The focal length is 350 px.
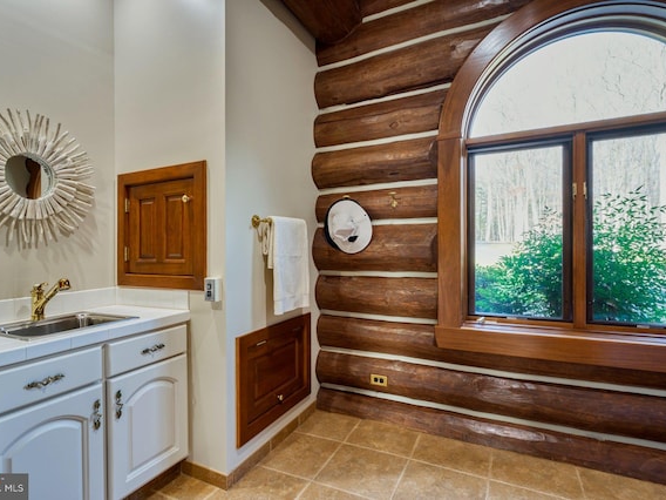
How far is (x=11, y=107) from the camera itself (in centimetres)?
185

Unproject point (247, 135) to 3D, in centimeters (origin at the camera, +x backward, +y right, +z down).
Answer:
(-212, -52, -69)

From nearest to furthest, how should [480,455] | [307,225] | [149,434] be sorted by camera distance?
[149,434]
[480,455]
[307,225]

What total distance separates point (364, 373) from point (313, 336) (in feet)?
1.59

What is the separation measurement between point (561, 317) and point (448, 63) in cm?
180

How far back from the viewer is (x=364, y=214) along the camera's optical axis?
8.68 ft

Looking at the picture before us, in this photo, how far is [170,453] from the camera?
1913 mm

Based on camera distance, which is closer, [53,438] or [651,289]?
[53,438]

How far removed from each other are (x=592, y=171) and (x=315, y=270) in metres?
1.95

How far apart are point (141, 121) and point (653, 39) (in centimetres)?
312

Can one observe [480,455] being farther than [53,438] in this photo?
Yes

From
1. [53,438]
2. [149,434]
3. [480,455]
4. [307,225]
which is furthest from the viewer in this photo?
[307,225]

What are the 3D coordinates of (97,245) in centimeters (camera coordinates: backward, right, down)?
(-228, -155, -3)

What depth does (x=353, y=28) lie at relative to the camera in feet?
9.00

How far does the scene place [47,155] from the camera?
198 centimetres

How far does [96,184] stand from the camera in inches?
88.8

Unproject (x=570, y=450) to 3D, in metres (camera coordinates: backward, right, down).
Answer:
(-2.17, 1.43, 1.20)

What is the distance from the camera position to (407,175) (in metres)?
2.55

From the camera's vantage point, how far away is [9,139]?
182 centimetres

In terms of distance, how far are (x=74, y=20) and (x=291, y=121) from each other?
1457 mm

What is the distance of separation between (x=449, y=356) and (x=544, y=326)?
0.61m

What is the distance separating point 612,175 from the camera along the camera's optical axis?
215cm

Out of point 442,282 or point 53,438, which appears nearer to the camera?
point 53,438
